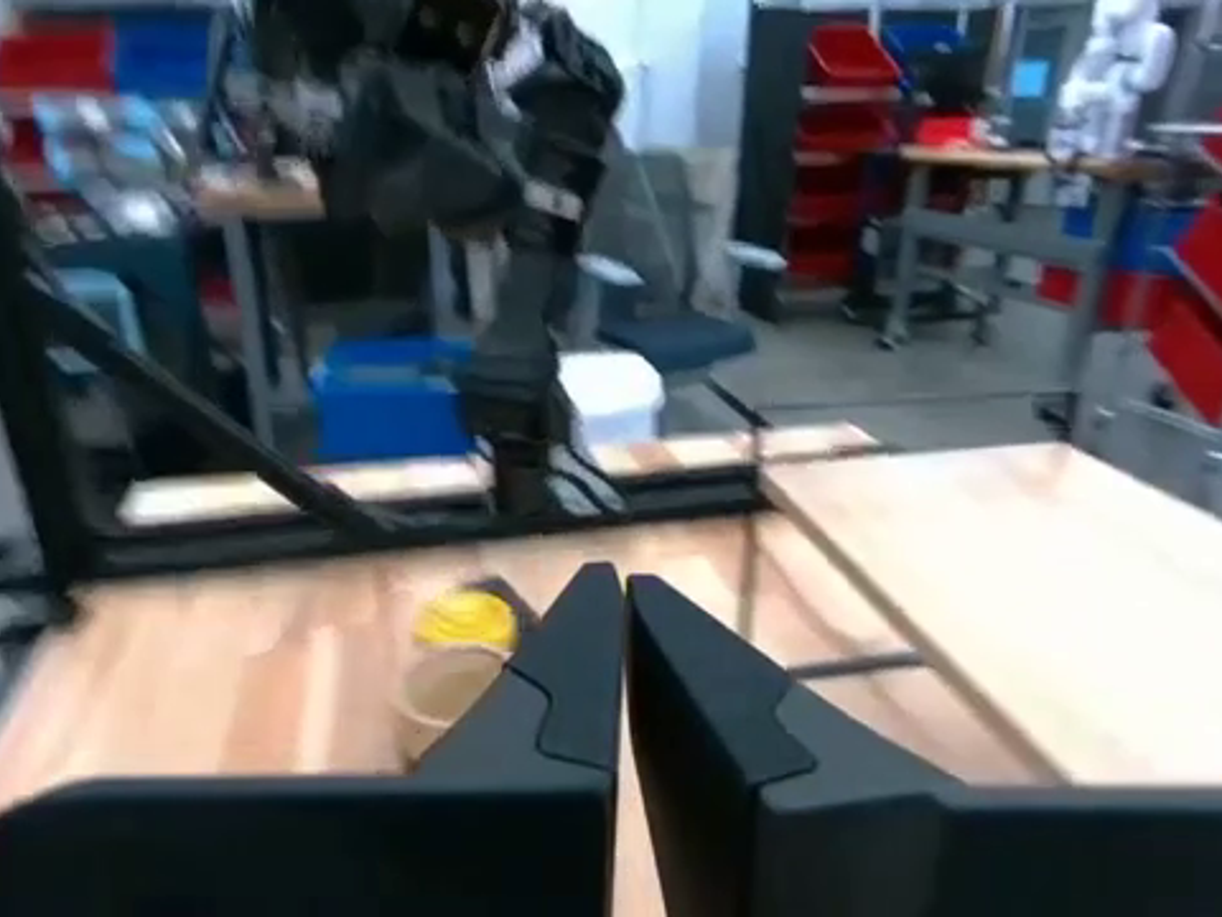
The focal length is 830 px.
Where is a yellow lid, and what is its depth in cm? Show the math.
Location: (467, 615)
Edge pixels: (422, 616), (516, 622)
Size in pixels = √((516 - 422)² + (622 - 616)²) = 94 px
True size ≈ 4.6 cm
Depth = focal length · true size / size in pixels = 830 · 4.6 / 94 = 40.6 cm
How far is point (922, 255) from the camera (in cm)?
401.7
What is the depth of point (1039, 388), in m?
3.521
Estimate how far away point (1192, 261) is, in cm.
271.3
